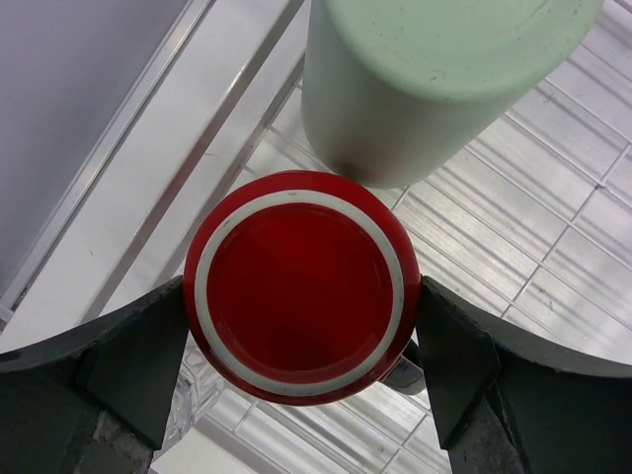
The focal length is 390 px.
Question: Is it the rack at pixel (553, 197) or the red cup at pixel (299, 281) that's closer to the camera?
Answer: red cup

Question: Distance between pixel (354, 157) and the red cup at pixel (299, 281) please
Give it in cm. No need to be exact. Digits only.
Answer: 6

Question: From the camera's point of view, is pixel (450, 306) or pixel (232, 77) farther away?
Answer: pixel (232, 77)

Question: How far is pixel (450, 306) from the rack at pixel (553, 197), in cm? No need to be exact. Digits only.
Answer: 19

